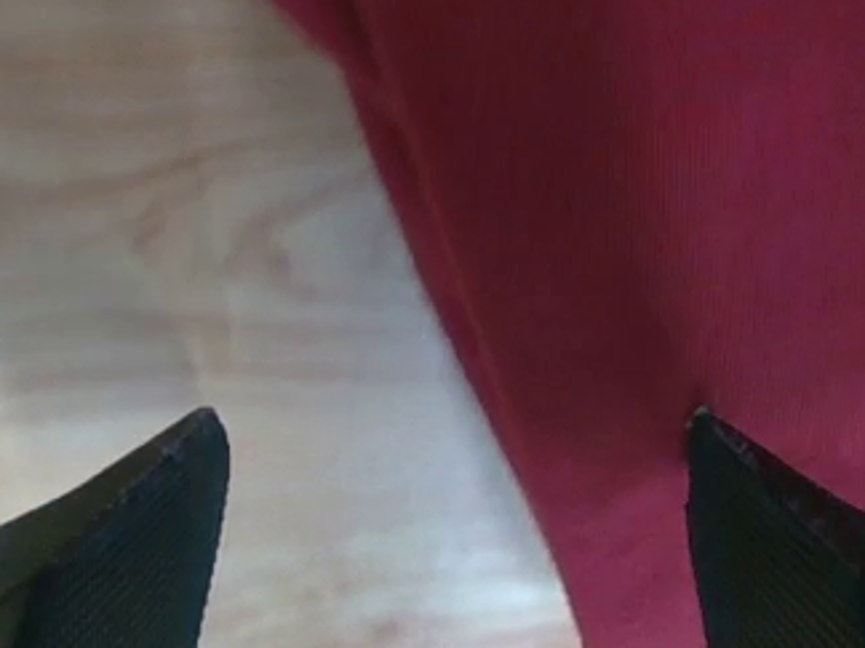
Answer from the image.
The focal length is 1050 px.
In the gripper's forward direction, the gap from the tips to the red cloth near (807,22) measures 1 inch.
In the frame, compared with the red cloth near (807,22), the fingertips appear lower.
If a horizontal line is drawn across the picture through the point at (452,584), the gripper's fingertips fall above it.
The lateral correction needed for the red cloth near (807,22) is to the right.
